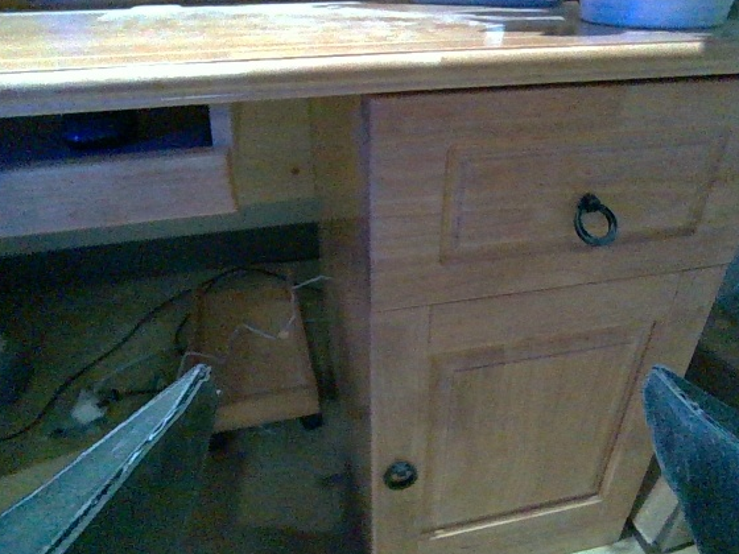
<question>which one closer to camera, the point at [186, 413] or the cabinet near [540, 342]?</question>
<answer>the point at [186, 413]</answer>
<question>Of the point at [549, 234] and the point at [647, 75], is the latter farther from the camera?</question>
<answer>no</answer>
<question>The point at [676, 120] is how far from the camera?</question>
<answer>approx. 435mm</answer>
<question>Length of the straight line joining the point at [549, 234] and the point at [647, 75]?</question>
<answer>approx. 149mm</answer>
<question>What is the direct line distance between the cabinet near [540, 342] and the point at [186, 413]?</question>
<answer>approx. 509mm</answer>
<question>Distance between the point at [690, 216] and the point at [685, 277] please</question>
<answer>approx. 77mm</answer>
<question>distance the point at [384, 435] and the point at [676, 120]</question>
<answer>approx. 414mm</answer>
<question>What's the z-distance of the point at [685, 277] from the camera?</question>
<answer>approx. 545mm</answer>
